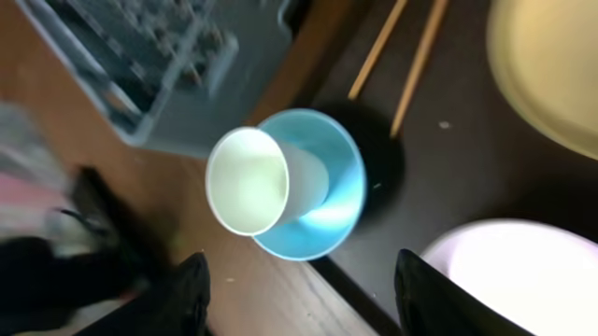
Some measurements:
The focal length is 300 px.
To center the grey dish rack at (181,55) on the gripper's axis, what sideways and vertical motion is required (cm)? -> Aligning the claw with the grey dish rack at (181,55) in the end effector's frame takes 9.3 centimetres to the left and 5.2 centimetres up.
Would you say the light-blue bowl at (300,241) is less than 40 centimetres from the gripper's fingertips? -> yep
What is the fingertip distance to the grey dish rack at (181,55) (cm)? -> Something like 21.4 centimetres.
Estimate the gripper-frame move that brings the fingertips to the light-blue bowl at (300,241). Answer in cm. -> Go 0.3 centimetres to the right, 9.8 centimetres down and 14.2 centimetres forward.
